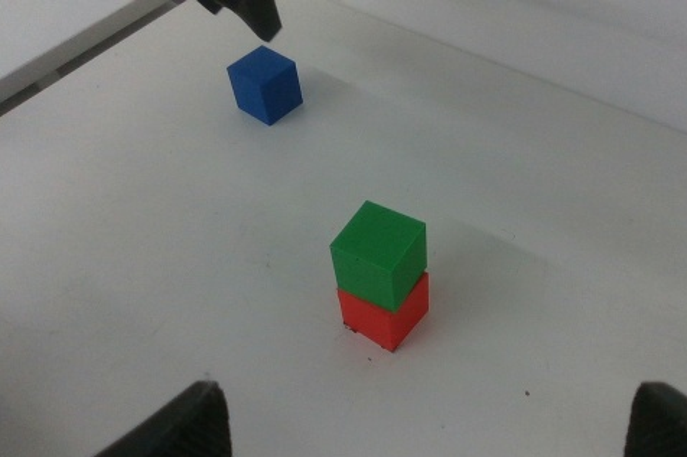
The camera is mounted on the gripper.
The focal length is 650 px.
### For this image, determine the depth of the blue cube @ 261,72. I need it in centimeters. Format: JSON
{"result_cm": 65.1}

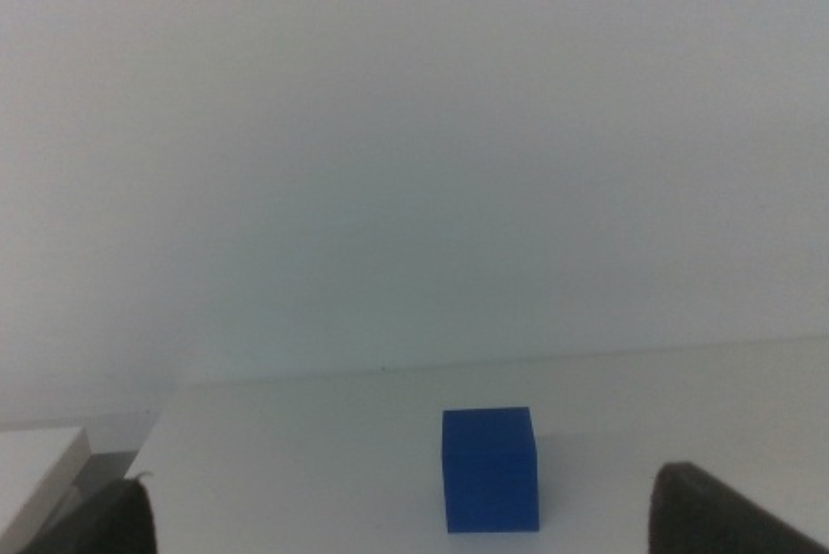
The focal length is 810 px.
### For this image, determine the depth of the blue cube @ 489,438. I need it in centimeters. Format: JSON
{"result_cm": 44.2}

